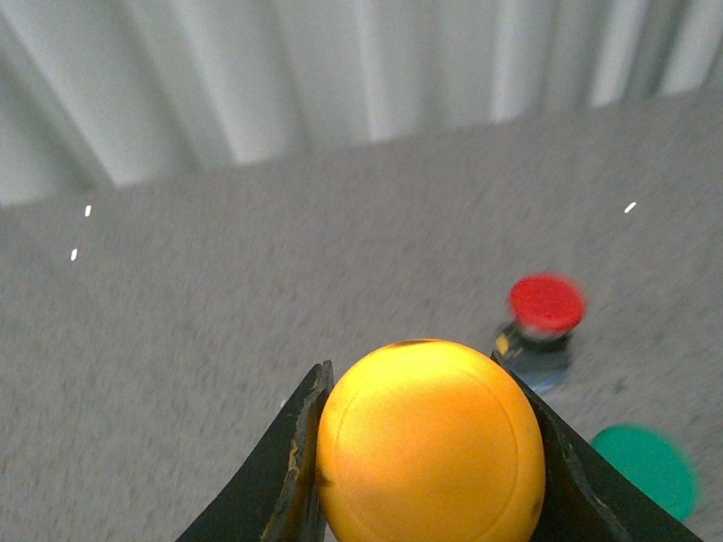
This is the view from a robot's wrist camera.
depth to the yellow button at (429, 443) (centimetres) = 7.2
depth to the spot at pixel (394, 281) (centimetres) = 36.2
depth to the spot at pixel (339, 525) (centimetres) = 7.0
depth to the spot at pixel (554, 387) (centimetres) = 27.3
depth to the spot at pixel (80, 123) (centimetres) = 48.2
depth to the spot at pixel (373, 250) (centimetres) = 39.4
